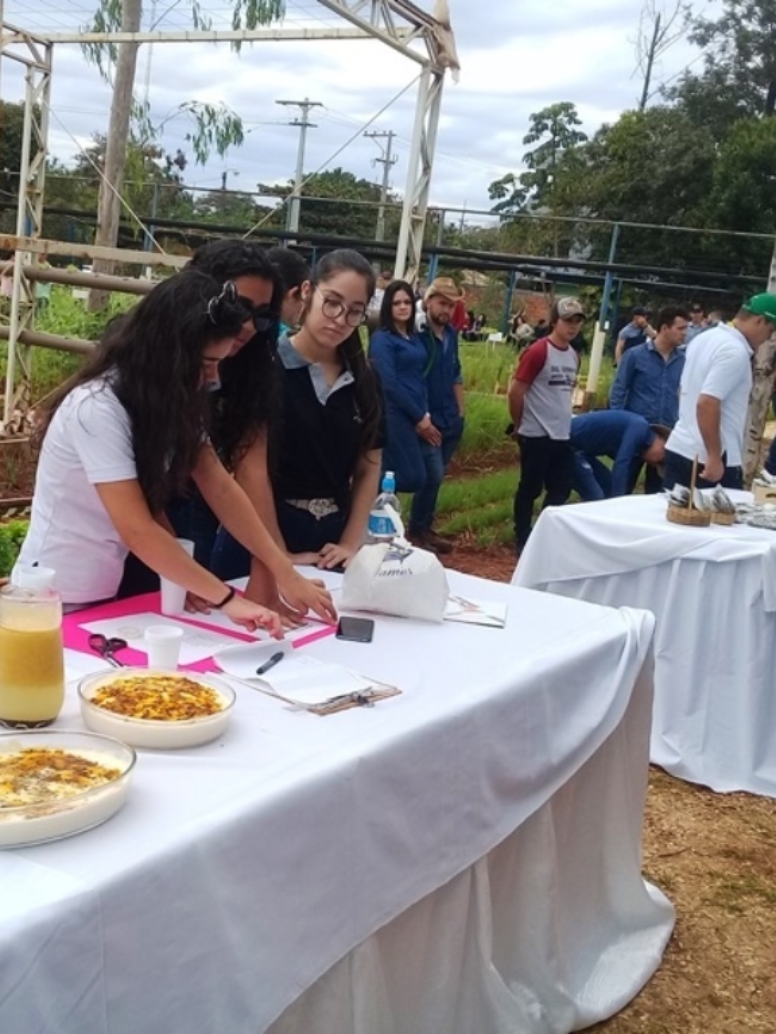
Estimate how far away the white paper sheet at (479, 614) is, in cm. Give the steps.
Edge pixels: (445, 607), (506, 618)
True span ≈ 13.5 cm
Apparent span = √((506 - 445)² + (618 - 607)²) = 62 px
Focal length ≈ 1130 px
Depth = focal length · true span / apparent span = 1130 · 13.5 / 62 = 246.0 cm
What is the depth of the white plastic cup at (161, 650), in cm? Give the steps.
Edge pixels: (165, 624), (165, 671)
True span ≈ 7.7 cm
Apparent span = 671 - 624 = 47 px
Depth = focal length · true span / apparent span = 1130 · 7.7 / 47 = 185.1 cm
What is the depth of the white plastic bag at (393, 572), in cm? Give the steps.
Edge pixels: (384, 511), (385, 615)
True span ≈ 21.9 cm
Apparent span = √((385 - 384)² + (615 - 511)²) = 104 px
Depth = focal length · true span / apparent span = 1130 · 21.9 / 104 = 238.0 cm
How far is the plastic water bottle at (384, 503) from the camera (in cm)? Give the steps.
Edge pixels: (386, 471), (386, 542)
True span ≈ 16.3 cm
Apparent span = 542 - 471 = 71 px
Depth = focal length · true span / apparent span = 1130 · 16.3 / 71 = 259.4 cm
